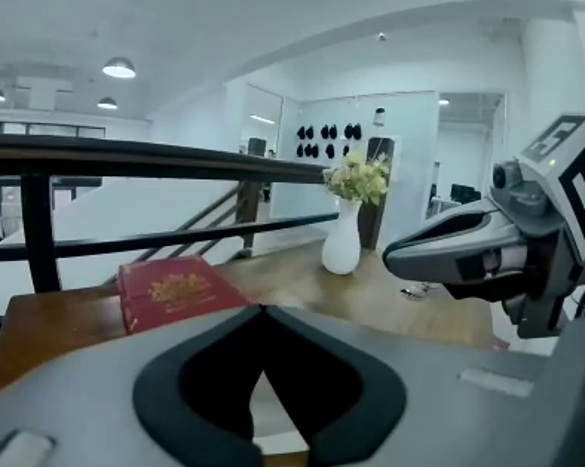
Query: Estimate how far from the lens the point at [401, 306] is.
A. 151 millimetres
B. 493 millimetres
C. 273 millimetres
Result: B
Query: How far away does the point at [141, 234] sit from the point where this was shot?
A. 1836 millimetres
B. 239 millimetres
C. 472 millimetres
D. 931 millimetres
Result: C
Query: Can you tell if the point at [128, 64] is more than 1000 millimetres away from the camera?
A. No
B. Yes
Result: B
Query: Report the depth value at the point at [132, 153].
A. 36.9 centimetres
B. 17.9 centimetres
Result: A
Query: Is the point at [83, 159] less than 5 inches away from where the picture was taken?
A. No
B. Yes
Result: A
